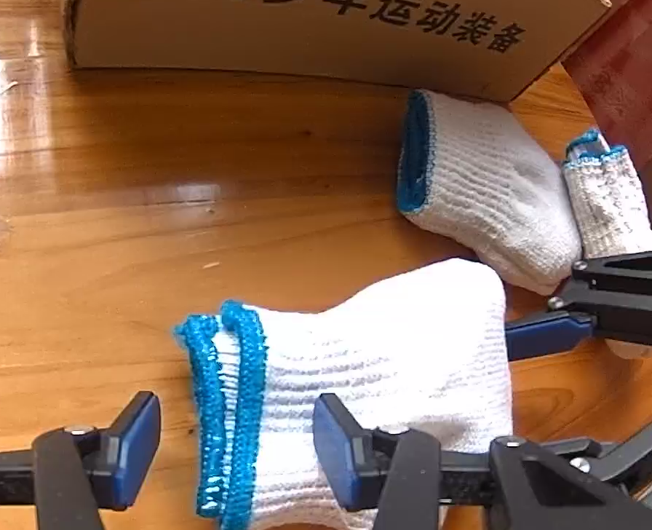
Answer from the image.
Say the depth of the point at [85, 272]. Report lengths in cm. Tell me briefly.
The z-distance from the camera to the point at [85, 272] is 17.6 cm.
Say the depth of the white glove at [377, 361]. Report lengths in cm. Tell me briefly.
The z-distance from the camera to the white glove at [377, 361] is 16.7 cm.
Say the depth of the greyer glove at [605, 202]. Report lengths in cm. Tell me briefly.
The z-distance from the camera to the greyer glove at [605, 202] is 25.5 cm.
